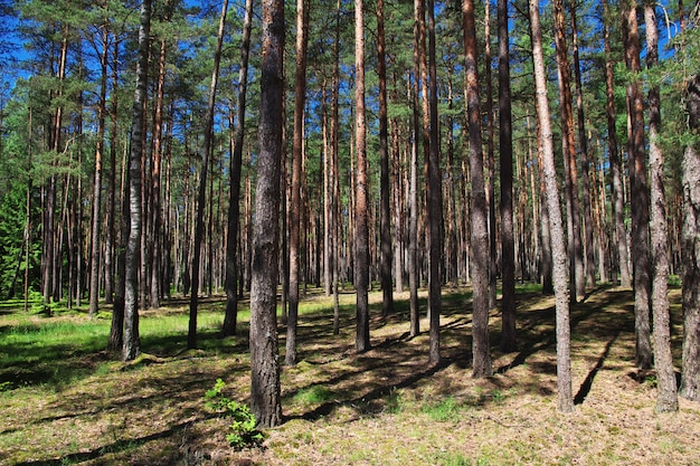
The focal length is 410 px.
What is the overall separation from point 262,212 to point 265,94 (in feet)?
6.39

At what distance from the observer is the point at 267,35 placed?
268 inches

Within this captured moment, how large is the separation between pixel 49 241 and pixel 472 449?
26815 mm

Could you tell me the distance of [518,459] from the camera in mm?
5840

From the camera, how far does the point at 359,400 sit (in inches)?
327

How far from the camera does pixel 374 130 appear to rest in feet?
105

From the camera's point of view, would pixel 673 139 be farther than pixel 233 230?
No

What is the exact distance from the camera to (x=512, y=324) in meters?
10.7

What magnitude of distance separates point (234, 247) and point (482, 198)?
861cm

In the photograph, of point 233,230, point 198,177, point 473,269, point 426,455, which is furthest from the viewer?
point 198,177

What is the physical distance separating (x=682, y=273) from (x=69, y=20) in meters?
21.3

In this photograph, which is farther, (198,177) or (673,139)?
(198,177)

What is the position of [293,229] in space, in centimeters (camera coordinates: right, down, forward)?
(-150, -9, 1098)

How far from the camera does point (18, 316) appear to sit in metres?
21.1

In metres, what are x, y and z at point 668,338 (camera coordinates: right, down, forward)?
(5.55, 1.83, 7.19)

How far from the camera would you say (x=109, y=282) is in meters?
24.8

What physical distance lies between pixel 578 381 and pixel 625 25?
27.1 feet

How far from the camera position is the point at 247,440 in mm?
6059

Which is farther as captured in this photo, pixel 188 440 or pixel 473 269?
pixel 473 269

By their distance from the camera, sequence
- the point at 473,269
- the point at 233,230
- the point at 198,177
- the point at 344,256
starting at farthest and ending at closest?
the point at 344,256 > the point at 198,177 > the point at 233,230 > the point at 473,269

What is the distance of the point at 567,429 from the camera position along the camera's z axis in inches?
264

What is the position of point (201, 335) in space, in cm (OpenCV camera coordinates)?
(-543, 377, 1511)

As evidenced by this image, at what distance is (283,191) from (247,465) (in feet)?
41.7
